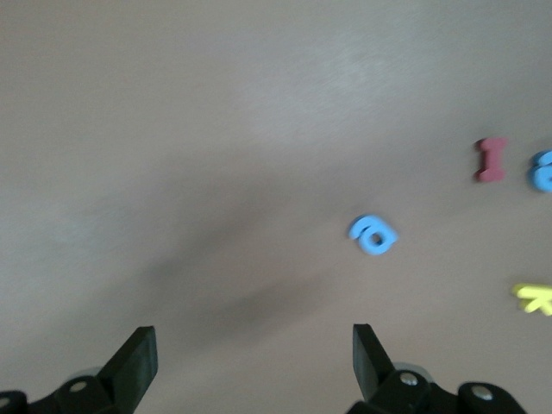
Input: Using only one horizontal arrow key, which one, right or left, walks a crosshair from the blue letter at x=373, y=235 onto the red letter at x=492, y=159?
A. left B. right
Output: B
Input: A vertical line sweeps across the photo from right to left. Which does it reach last, the blue letter at x=373, y=235 or the red letter at x=492, y=159?
A. the red letter B. the blue letter
Output: B
Input: A scanner reads this picture one horizontal line at a time, beginning with the bottom line. Which of the red letter at x=492, y=159 or the yellow letter at x=535, y=297 does it reach first?
A. the red letter B. the yellow letter
Output: B
